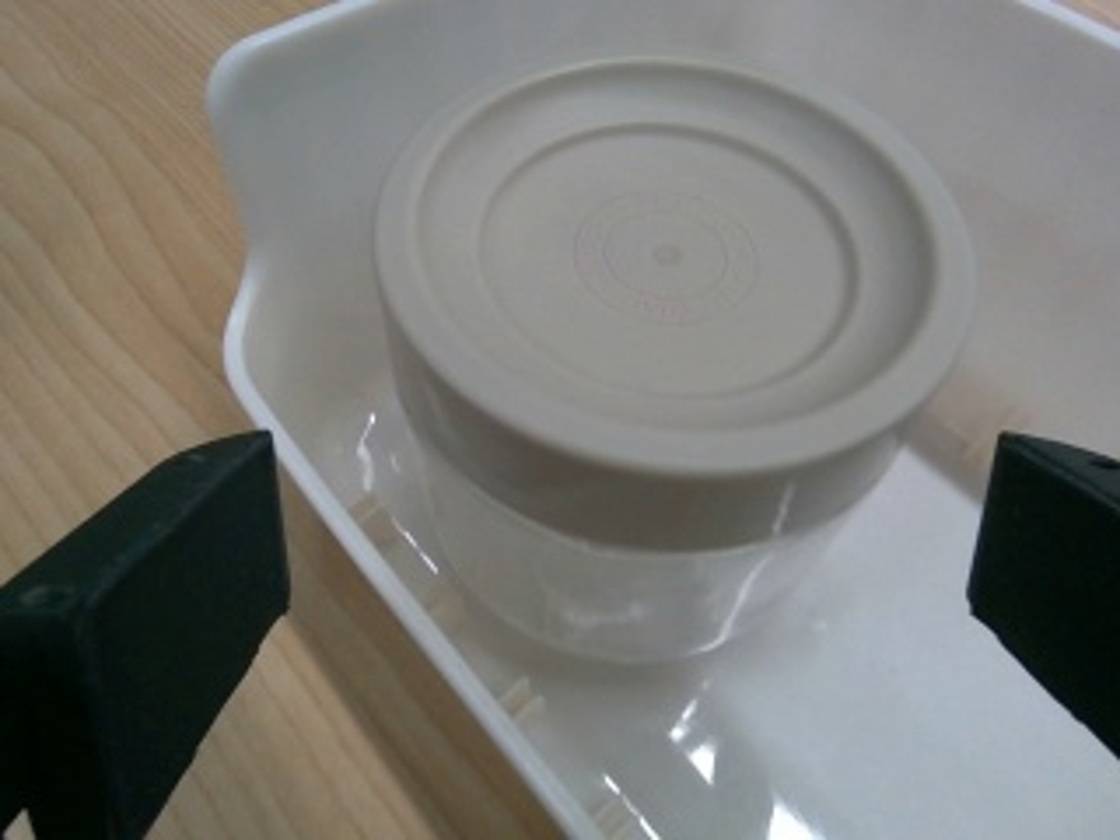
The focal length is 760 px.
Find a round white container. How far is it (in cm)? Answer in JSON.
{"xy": [677, 264], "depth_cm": 10.2}
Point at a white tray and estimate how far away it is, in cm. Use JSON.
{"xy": [862, 726], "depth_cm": 14.9}
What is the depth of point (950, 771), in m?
0.145
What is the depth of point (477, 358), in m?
0.086
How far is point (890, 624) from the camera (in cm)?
16.0
